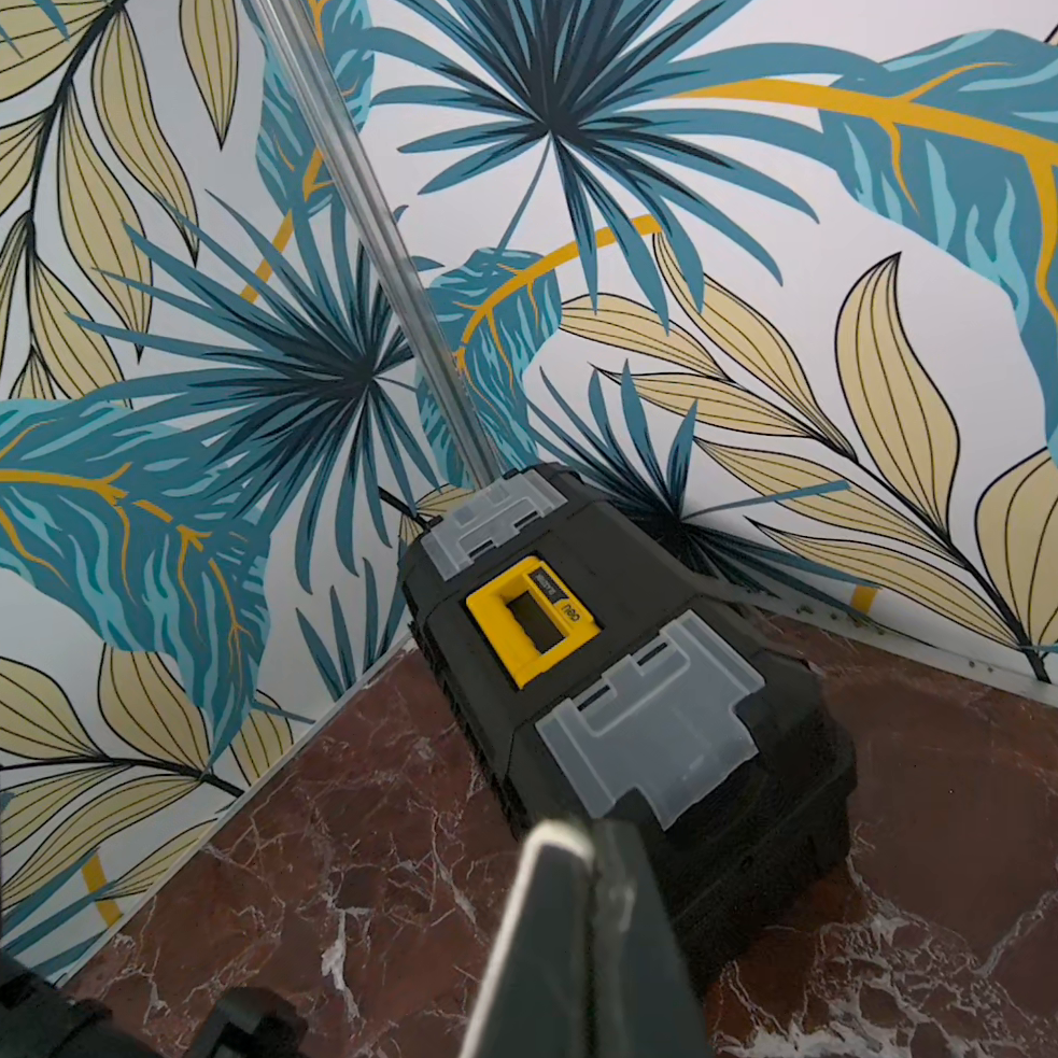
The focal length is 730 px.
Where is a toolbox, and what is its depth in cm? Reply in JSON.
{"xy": [629, 702], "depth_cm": 46.6}
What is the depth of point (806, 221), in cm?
52.7
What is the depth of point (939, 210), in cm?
46.6
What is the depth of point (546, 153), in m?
0.647
